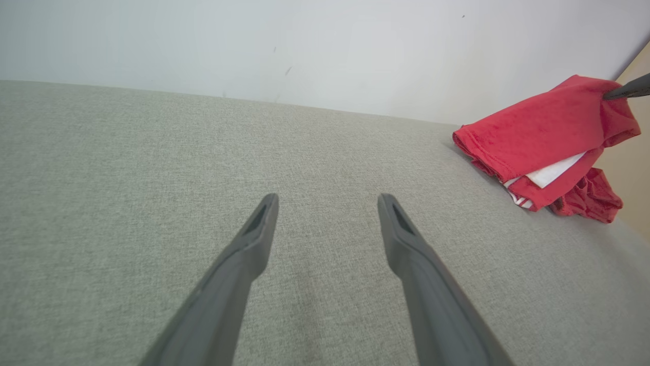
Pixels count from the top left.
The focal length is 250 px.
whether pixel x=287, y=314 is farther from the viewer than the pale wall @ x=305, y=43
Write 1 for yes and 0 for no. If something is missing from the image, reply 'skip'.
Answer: 0
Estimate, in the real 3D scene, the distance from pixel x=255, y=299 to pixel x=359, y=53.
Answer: Approximately 53.5 cm
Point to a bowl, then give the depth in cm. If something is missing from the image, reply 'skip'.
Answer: skip
